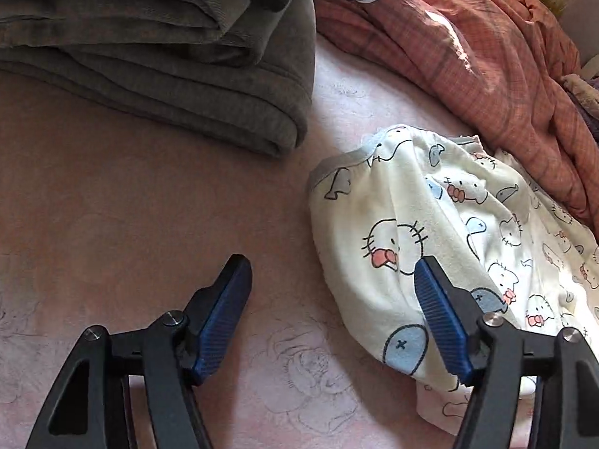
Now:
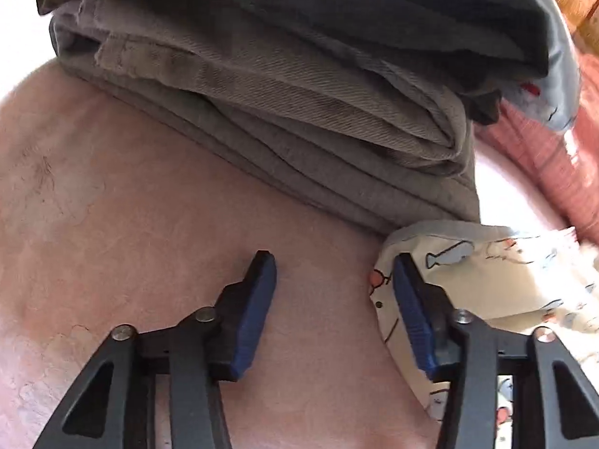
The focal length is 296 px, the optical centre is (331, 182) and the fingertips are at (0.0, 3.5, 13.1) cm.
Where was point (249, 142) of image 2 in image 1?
[97, 78]
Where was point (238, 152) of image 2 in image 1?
[93, 89]
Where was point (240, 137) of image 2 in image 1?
[89, 75]
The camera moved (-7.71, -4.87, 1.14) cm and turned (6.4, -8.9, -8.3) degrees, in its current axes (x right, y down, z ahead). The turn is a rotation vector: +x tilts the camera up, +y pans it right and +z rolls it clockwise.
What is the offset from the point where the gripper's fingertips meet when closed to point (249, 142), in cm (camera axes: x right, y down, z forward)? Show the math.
In image 1: (97, 78)
Lens distortion: too large to triangulate
Estimated depth: about 13.6 cm
Right of the camera = (x - centre x) * depth / focal length = (249 - 331) * 13.6 / 296 = -3.8 cm
Down from the camera = (y - centre y) * depth / focal length = (142 - 182) * 13.6 / 296 = -1.8 cm
From the fingertips = (right, down, depth) - fingertips = (-3.8, -1.8, 13.6) - (0.0, 3.5, 13.1) = (-3.8, -5.3, 0.5) cm
Would the fingertips close on that exact spot? no
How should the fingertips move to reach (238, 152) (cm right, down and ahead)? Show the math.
In image 1: (93, 89)
Lens distortion: too large to triangulate
Estimated depth: about 13.8 cm
Right of the camera: about -4.5 cm
Down from the camera: about -1.4 cm
From the fingertips = (right, down, depth) - fingertips = (-4.5, -1.4, 13.8) - (0.0, 3.5, 13.1) = (-4.5, -4.9, 0.7) cm
Would the fingertips close on that exact spot? no
